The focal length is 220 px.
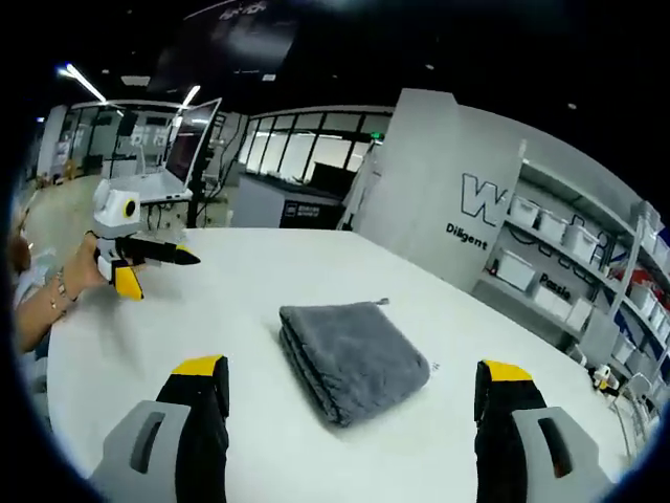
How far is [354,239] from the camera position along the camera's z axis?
106.1 centimetres

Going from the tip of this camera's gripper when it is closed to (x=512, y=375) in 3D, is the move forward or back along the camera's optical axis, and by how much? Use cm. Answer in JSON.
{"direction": "back", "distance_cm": 6.0}

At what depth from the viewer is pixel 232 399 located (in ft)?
0.629

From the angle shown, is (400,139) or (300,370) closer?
(300,370)

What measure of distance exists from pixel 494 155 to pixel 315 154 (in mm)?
3333

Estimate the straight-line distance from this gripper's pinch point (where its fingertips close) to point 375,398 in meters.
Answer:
0.140

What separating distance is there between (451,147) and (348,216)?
1555 millimetres

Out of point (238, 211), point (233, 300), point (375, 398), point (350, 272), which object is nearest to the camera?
point (375, 398)

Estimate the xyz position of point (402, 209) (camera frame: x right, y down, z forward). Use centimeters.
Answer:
(68.4, -63.7, 261.1)

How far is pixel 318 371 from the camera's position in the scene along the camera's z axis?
230 mm

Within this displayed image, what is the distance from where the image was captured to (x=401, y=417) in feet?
0.785

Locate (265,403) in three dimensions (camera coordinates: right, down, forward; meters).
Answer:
(-0.094, 0.166, 0.205)

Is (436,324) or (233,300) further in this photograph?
(436,324)

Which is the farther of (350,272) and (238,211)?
(238,211)

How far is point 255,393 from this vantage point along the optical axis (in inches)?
8.41

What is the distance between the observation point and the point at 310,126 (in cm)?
411.8

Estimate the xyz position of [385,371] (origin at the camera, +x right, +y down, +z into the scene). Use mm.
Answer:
(50, 142, 258)

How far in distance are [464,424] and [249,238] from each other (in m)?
0.715

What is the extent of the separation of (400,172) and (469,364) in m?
2.558

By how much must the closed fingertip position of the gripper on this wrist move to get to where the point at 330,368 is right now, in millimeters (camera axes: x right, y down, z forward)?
(-30, 68, 106)

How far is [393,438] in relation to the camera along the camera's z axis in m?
0.205

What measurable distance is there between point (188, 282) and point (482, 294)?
2.560 metres

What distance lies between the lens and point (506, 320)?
710mm

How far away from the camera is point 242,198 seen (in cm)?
261.8

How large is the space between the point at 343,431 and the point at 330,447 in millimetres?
31

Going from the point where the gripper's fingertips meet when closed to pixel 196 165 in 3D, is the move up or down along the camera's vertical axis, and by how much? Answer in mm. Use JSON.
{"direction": "up", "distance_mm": 350}

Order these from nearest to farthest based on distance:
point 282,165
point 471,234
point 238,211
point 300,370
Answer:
point 300,370 → point 471,234 → point 238,211 → point 282,165
